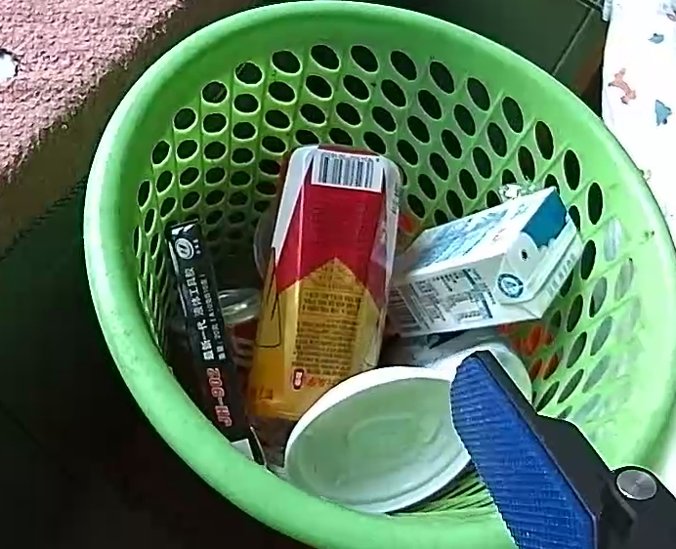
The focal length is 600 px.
> What is the distance between the camera and the surface at x=242, y=274 in cm?
roughly 40.6 cm
> What is the distance between the camera and the surface at x=185, y=285 in cm?
roughly 28.5 cm
> What is the distance between the camera and the surface at x=427, y=309 in cm?
roughly 33.8 cm
> What is the distance between the camera and the surface at x=370, y=13 in cm?
roughly 29.9 cm
> What is the distance between the camera and the surface at x=54, y=340 in cm?
roughly 36.7 cm
